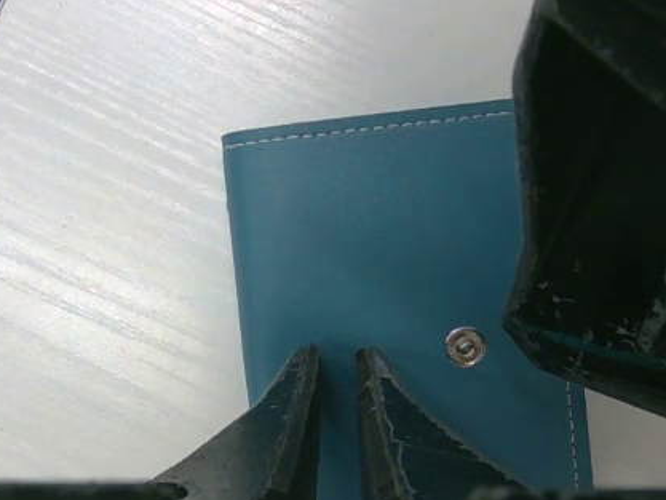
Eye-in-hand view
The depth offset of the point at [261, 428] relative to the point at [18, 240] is -2.5 inches.
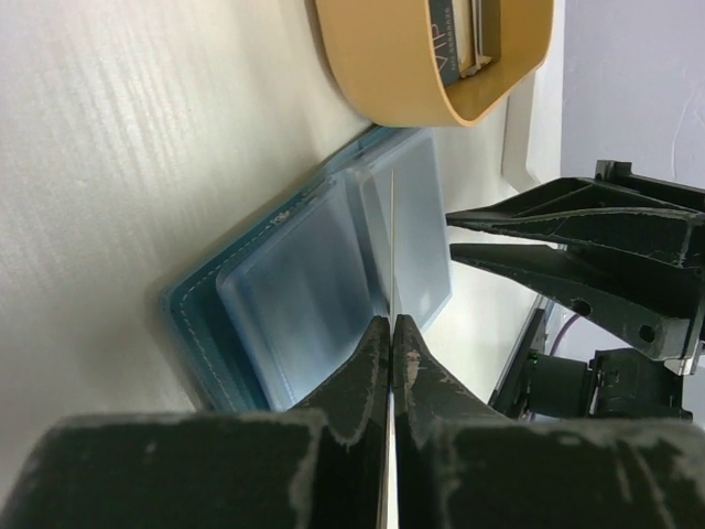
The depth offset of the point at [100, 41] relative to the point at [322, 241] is -2.3 inches.
